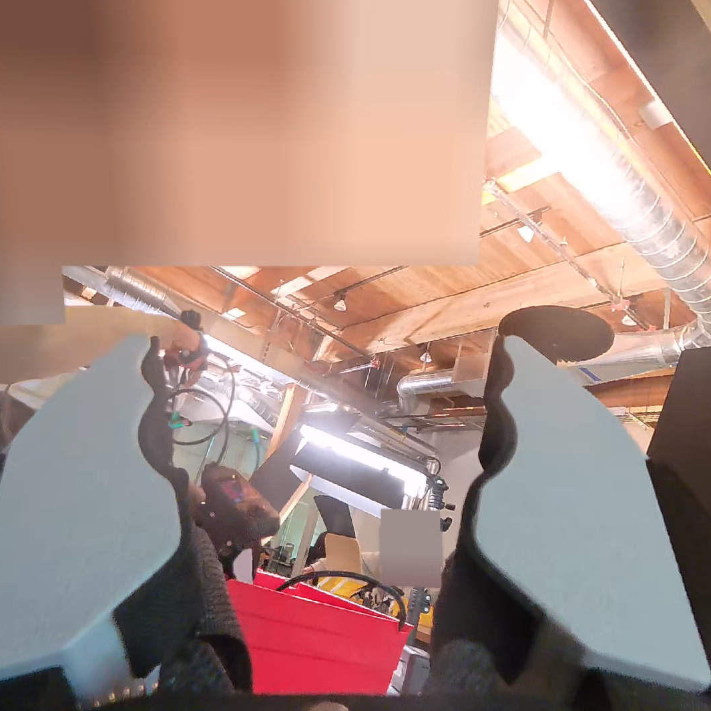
Question: checking depth order, the red bin near [311, 643] or pixel [447, 661] nearer the camera?
Answer: Pixel [447, 661].

Question: For this image, determine the depth of pixel [501, 474].
Answer: 8.6 centimetres.

Question: Distance, pixel [447, 661] to the red bin near [311, 643]?
Answer: 52.5 centimetres.

Question: Tell me the distance from the camera to pixel [233, 511].
Answer: 55.4 centimetres.

